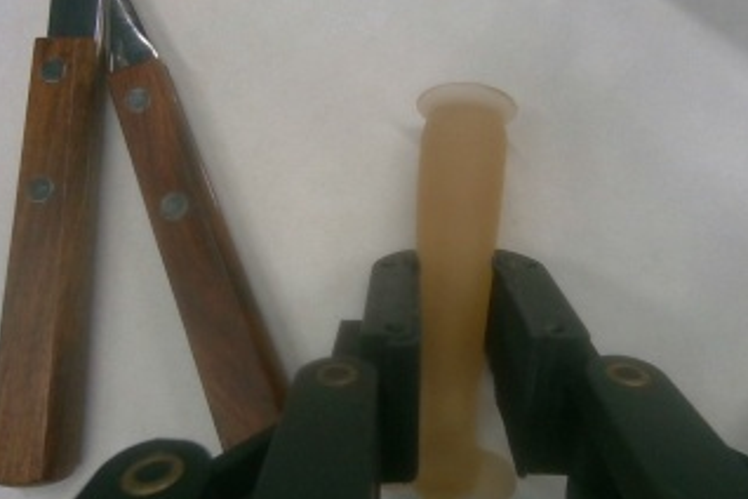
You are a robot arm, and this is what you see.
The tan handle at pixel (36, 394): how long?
3.8 inches
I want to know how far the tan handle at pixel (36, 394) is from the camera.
4.1 inches
